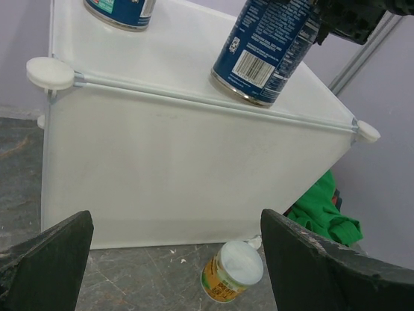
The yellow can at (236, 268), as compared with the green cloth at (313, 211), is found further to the left in the image.
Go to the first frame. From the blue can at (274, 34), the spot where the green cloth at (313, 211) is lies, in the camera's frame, 21.8 cm to the right, 20.7 cm down and 39.3 cm forward.
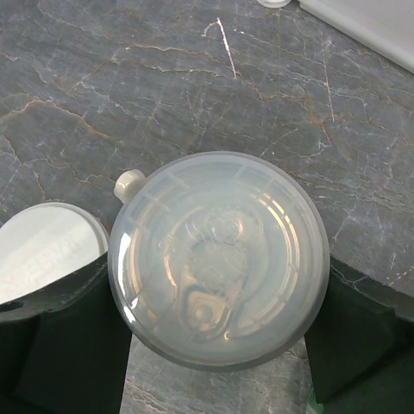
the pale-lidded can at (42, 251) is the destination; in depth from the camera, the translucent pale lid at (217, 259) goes farther
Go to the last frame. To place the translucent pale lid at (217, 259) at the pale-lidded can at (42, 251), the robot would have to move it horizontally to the left in the image.
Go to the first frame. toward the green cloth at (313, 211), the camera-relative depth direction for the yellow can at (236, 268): farther
